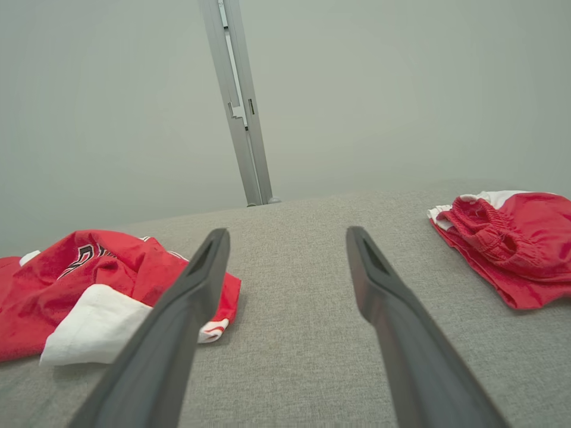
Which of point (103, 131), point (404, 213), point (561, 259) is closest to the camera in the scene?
point (561, 259)

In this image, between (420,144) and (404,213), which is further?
(420,144)

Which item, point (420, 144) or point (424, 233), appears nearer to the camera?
point (424, 233)

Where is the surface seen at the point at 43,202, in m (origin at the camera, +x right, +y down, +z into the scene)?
(-0.627, -0.030, 0.725)

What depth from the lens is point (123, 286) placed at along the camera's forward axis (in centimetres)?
24.6

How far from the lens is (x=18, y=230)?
2.492 feet

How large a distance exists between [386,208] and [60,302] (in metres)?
0.378

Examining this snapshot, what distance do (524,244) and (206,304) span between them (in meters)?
0.270

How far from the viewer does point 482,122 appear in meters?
0.638

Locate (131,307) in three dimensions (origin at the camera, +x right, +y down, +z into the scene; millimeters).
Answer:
(-116, 70, 215)

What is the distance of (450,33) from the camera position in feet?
1.879

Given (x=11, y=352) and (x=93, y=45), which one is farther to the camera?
(x=93, y=45)

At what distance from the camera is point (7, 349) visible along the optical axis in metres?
0.234

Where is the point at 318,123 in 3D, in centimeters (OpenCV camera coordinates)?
(7.2, -20.0, 64.7)

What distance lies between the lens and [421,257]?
11.99 inches

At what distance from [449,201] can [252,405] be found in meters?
0.348

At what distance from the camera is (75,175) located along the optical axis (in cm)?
69.5

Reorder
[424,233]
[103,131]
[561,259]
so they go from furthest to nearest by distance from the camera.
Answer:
[103,131] → [424,233] → [561,259]

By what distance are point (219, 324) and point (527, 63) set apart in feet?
2.472

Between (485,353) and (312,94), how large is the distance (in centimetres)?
55.4

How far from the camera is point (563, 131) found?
638mm

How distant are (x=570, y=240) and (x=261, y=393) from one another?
0.283m

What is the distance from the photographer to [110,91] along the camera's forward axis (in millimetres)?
620
